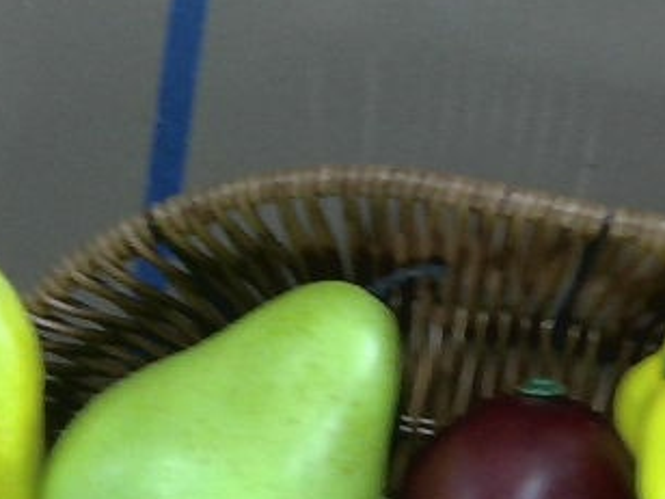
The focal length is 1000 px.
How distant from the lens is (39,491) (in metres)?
0.221

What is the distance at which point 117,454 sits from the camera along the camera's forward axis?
0.211m

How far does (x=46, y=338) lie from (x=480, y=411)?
0.348ft

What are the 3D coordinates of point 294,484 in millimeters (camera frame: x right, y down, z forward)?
(-8, 48, 206)

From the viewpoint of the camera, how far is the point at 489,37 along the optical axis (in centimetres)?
25.5

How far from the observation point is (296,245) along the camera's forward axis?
239 mm

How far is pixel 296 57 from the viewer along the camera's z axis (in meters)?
0.263

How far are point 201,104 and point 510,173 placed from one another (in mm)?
84

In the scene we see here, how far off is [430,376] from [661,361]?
6.8 centimetres

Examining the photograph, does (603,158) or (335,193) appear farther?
(603,158)

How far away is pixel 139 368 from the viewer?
263 millimetres

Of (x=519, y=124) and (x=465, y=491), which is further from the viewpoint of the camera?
(x=519, y=124)

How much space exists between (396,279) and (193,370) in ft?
0.174

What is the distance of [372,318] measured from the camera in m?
0.229

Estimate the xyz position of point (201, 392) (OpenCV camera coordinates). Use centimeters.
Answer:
(-2.8, 3.0, 21.5)

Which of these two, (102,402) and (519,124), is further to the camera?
(519,124)

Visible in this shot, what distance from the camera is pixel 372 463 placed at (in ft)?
0.723

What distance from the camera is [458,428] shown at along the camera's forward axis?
224mm

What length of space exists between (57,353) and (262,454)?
7.1 cm

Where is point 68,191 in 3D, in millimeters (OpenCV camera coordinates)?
(-72, -16, 278)

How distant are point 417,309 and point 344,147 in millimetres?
48
